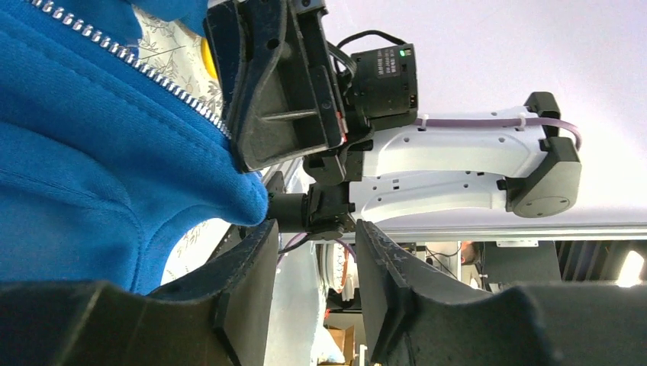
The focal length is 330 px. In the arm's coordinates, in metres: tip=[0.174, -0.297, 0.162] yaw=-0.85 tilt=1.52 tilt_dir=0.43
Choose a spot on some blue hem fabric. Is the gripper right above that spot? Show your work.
Blue hem fabric: at (120, 174)
Spot straight below the gripper: (173, 231)
Offset right in the picture ~ -0.042 m
Offset up in the picture ~ 0.011 m
Picture right, in the arm's axes = (cos(yaw), sin(yaw)) = (cos(-0.85), sin(-0.85)) = (0.660, -0.751)
Picture up, in the arm's axes = (-sin(yaw), cos(yaw)) = (0.751, 0.660)
Move = offset right * picture right + offset up * picture up = -0.042 * (0.660, -0.751) + 0.011 * (0.751, 0.660) = (-0.019, 0.039) m
New position = tip + move = (0.174, -0.297) + (-0.019, 0.039) = (0.155, -0.258) m
Length of the move = sqrt((-0.019)**2 + 0.039**2) = 0.043 m
Lined up (within 0.02 m)? 0.043 >= 0.02, so no
